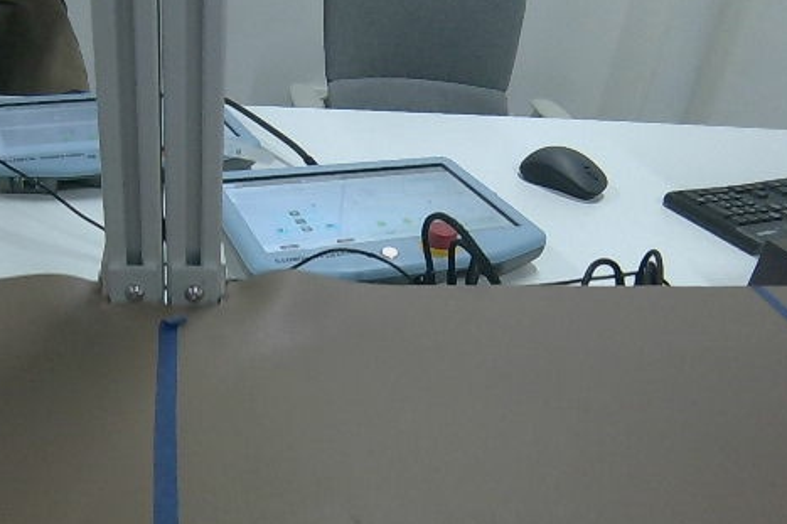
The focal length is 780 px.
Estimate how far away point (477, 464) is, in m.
0.351
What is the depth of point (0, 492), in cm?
31.2
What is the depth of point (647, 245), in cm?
77.7
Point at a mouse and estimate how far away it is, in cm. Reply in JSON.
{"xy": [565, 171], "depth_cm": 85.5}
